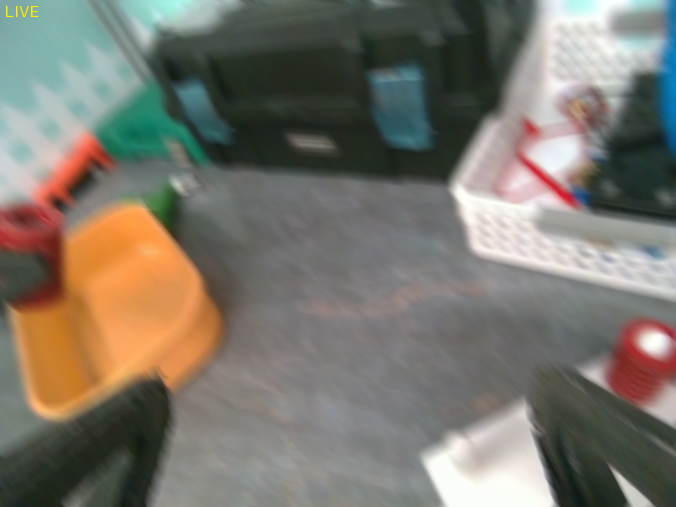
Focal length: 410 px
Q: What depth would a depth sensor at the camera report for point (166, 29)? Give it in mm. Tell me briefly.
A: Roughly 464 mm from the viewpoint.
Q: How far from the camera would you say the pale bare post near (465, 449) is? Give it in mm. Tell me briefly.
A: Depth: 208 mm.
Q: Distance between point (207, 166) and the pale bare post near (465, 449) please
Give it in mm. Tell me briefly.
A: Best guess: 516 mm.
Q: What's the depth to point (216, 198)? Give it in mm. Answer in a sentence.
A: It's about 541 mm away.
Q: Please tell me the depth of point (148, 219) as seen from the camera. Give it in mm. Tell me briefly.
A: 452 mm or so.
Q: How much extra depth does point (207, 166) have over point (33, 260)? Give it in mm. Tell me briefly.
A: About 400 mm.
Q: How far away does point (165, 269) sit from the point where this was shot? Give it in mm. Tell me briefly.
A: Depth: 474 mm.
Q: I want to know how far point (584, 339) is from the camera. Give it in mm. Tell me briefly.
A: 294 mm from the camera.
